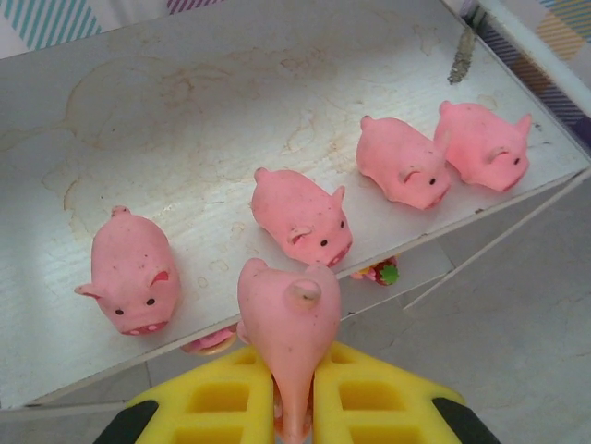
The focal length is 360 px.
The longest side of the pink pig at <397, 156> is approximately 2 in.
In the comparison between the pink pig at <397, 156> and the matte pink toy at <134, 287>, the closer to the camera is the matte pink toy.
